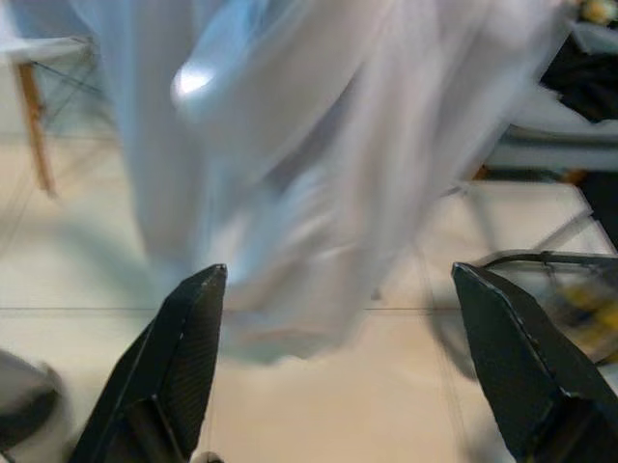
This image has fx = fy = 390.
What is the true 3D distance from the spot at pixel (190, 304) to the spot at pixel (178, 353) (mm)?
14 millimetres
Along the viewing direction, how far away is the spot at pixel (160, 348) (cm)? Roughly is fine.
7 centimetres
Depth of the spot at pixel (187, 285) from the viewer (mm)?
95 millimetres
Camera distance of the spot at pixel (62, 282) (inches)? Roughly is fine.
34 inches
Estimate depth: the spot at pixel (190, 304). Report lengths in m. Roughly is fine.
0.09 metres
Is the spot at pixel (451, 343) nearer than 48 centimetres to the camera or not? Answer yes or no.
no
